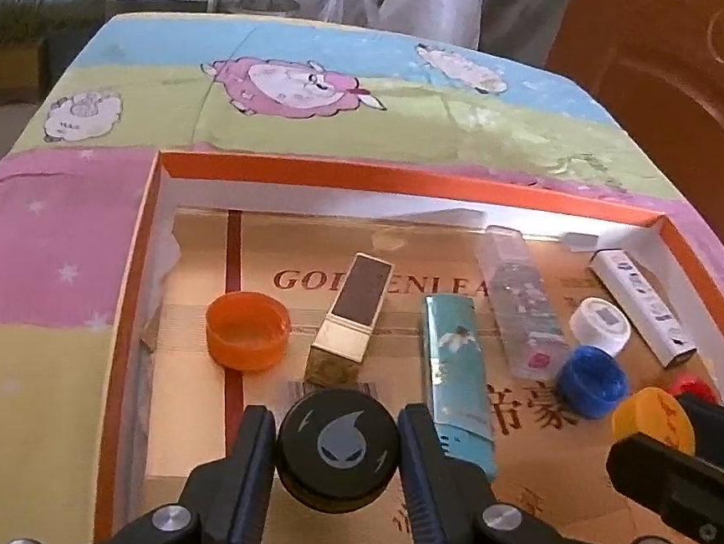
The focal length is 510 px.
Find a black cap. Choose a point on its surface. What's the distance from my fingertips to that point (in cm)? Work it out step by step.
Where the fingertips would meet: pixel (338, 421), depth ≈ 13.1 cm
Black cap: pixel (336, 452), depth ≈ 11.3 cm
Ahead = object depth - fingertip depth = 11.3 - 13.1 = -1.8 cm
Right of the fingertips ≈ 0.0 cm
Down from the fingertips ≈ 0.3 cm
Total distance = √(ahead² + right² + down²) = √((-1.8)² + 0.0² + 0.3²) = 1.8 cm
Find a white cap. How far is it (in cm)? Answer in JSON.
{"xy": [601, 323], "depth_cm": 21.8}
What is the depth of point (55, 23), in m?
1.382
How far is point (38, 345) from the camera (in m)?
0.168
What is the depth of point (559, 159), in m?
0.372
